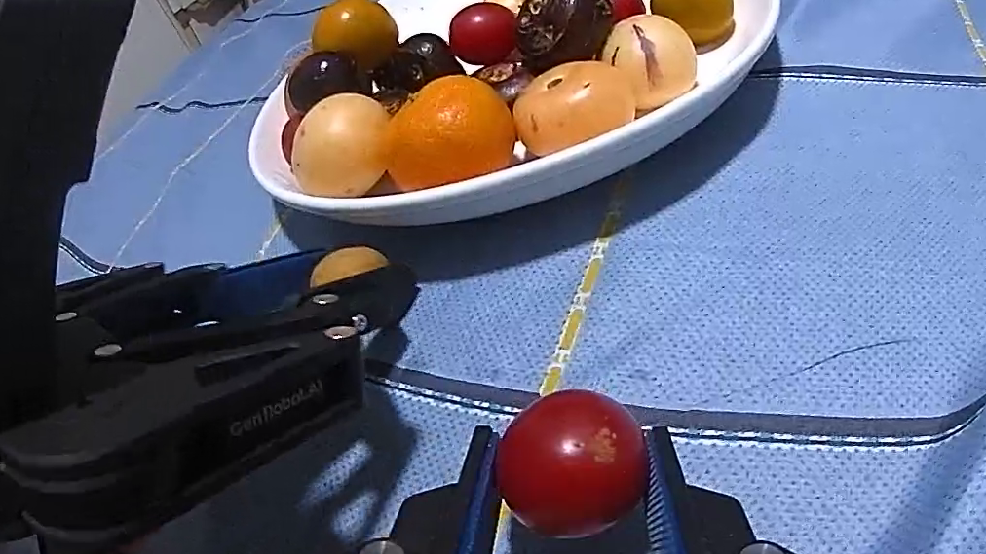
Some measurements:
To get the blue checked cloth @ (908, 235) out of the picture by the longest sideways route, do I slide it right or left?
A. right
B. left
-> B
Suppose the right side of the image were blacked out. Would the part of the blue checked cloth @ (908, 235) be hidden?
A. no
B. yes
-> B
